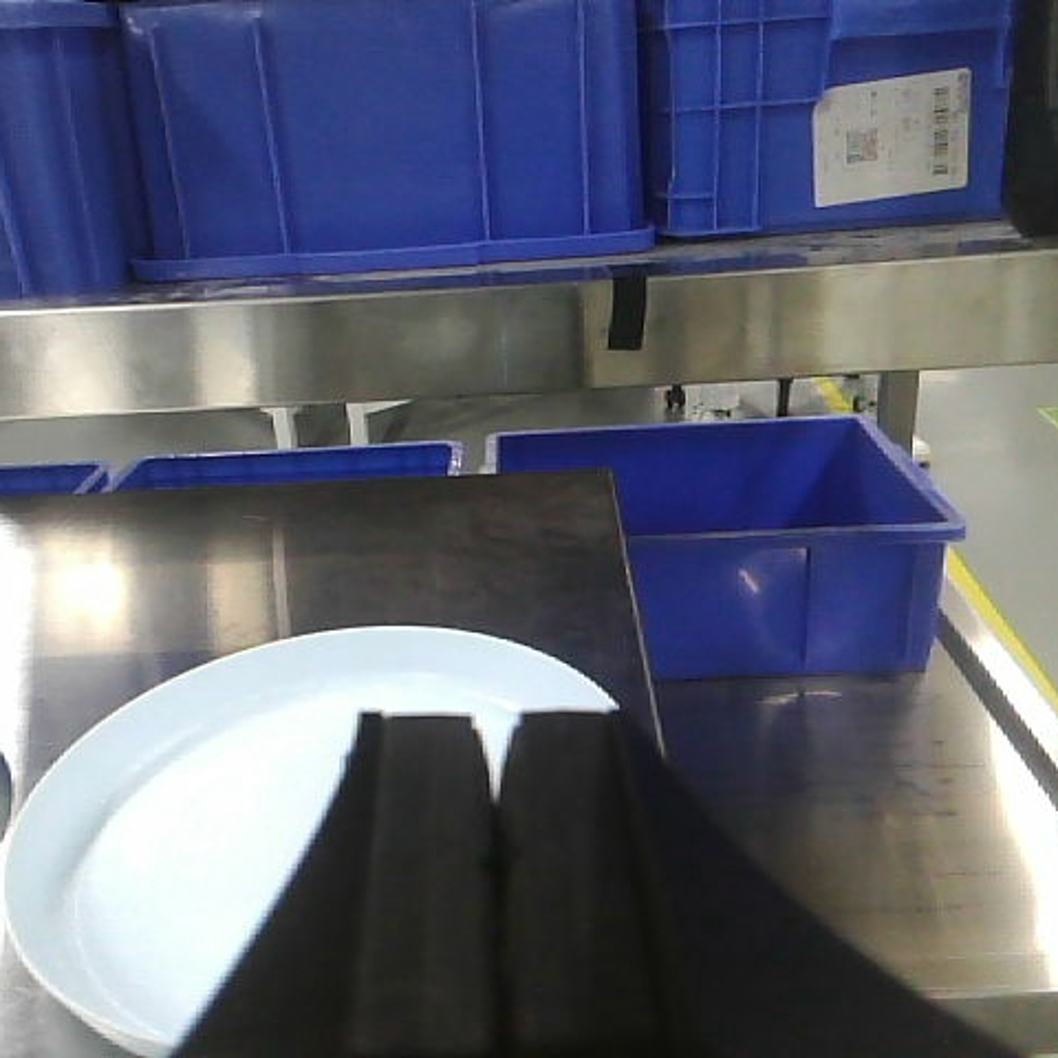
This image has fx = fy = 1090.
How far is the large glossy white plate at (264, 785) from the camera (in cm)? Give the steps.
Actual span ≈ 18.0 cm
Endpoints: (29, 968), (463, 633)
Span in the image = √((463 − 29)² + (968 − 633)²) = 548 px
Depth = focal length × actual span / span in the image = 1090 × 18.0 / 548 = 35.8 cm
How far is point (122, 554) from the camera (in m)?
0.538
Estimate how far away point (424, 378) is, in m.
0.584
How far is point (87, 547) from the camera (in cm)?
54.9
